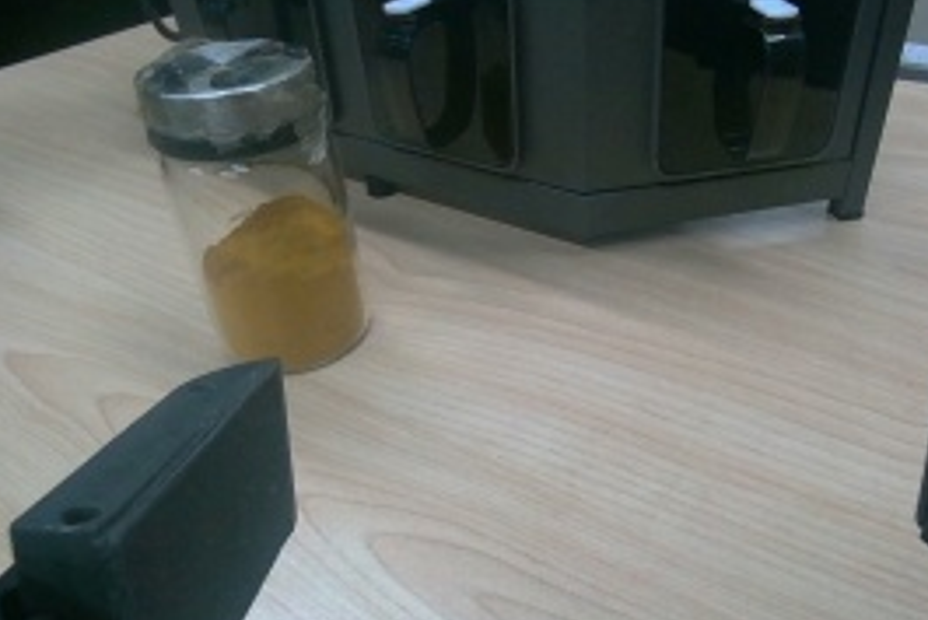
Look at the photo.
(1) Report the longest visible dimension of the metal-lidded jar.
Solution: 11.8cm or so.
(2) Can the hand, opened 7.5cm, get around the metal-lidded jar? Reply YES or NO.
Solution: YES
(3) How far is the dark angular rack at pixel column 586, row 29 to the metal-lidded jar at pixel column 257, row 204?
Solution: Estimated: 13.6cm.
